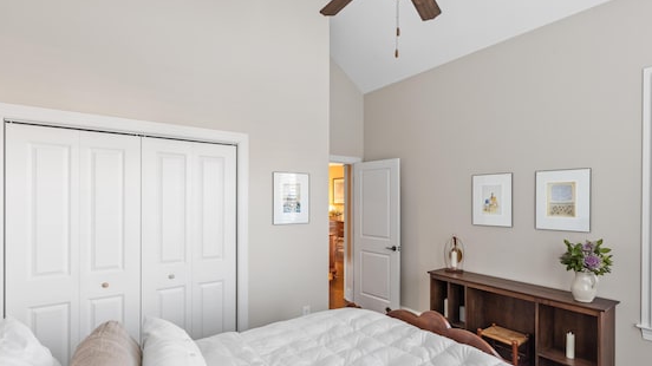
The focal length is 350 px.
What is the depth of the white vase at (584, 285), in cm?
255.3
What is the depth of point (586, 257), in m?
2.561
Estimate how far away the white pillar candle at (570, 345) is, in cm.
267.2
